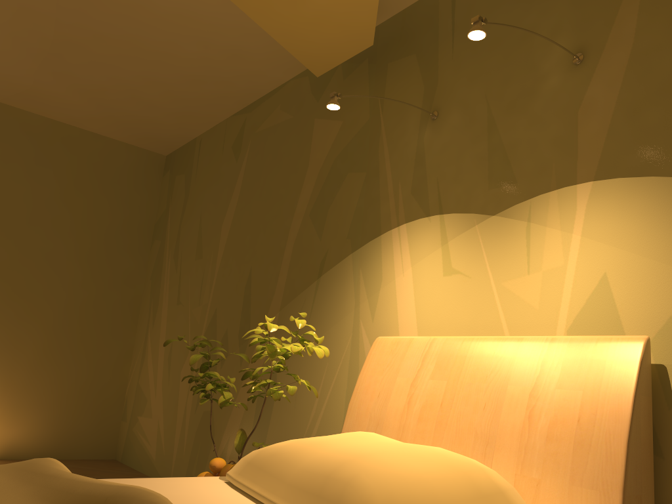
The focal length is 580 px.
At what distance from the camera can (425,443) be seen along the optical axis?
1.80m

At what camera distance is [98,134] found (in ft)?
14.8

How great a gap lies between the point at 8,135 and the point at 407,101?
3.07m

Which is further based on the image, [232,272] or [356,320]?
[232,272]

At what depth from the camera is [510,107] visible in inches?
81.1

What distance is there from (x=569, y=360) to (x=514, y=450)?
0.93ft

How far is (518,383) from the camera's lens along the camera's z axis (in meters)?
1.66

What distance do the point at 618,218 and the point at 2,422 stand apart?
13.0ft

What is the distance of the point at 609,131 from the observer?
174cm

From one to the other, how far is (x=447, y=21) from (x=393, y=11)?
1.23 ft

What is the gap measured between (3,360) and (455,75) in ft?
11.4

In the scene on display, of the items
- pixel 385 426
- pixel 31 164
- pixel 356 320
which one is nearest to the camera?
pixel 385 426

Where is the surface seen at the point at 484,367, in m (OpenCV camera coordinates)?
(0.46, 0.35, 1.79)

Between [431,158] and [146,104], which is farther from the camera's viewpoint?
[146,104]

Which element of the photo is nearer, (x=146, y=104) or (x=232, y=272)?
(x=232, y=272)

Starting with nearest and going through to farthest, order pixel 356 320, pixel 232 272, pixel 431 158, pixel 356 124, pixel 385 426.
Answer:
1. pixel 385 426
2. pixel 431 158
3. pixel 356 320
4. pixel 356 124
5. pixel 232 272

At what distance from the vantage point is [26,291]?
4066 mm

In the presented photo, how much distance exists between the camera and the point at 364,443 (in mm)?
1516

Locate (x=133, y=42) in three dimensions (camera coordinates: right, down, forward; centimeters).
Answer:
(-110, -114, 318)

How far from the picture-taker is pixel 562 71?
1.92 metres

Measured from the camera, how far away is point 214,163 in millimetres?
4013

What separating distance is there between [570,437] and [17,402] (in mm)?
3754

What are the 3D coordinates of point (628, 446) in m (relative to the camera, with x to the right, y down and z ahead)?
(0.68, 0.45, 1.36)
